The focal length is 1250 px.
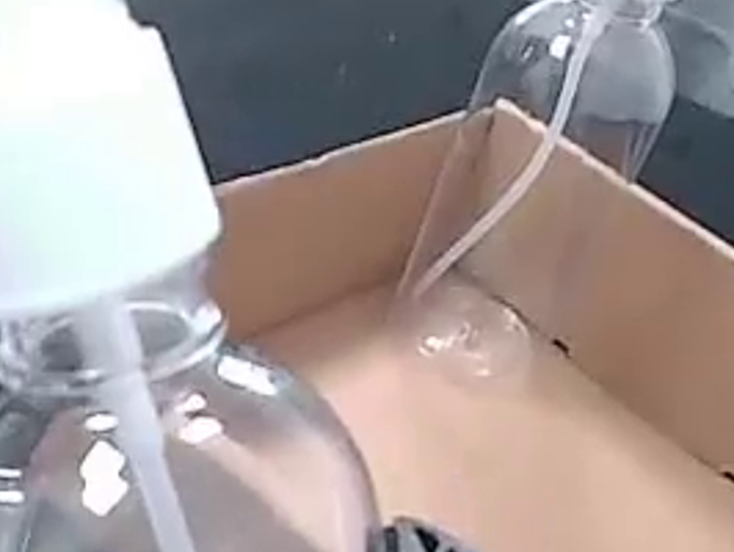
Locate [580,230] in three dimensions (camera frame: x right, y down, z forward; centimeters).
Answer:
(5.0, -1.0, 30.3)

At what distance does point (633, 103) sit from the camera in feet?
0.91

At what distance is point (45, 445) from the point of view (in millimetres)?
105

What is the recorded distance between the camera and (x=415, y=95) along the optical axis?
1.490ft

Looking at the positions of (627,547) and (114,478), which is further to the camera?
(627,547)

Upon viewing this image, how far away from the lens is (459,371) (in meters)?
0.33

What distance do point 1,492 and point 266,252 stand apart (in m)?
0.20

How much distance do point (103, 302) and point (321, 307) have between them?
0.24m

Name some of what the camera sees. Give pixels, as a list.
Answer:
- clear bottle (133,387)

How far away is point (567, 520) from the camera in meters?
0.30

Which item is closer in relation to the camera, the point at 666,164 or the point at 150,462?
the point at 150,462

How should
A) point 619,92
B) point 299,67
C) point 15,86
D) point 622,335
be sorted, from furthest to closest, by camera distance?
point 299,67
point 622,335
point 619,92
point 15,86

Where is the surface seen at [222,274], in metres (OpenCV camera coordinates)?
(-0.034, 0.000, 0.295)

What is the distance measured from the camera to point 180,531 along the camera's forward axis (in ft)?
0.34

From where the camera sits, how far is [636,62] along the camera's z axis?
27.6 centimetres

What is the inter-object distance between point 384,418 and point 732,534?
0.289 feet

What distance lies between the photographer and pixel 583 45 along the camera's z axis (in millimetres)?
275

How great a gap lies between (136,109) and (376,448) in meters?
0.21
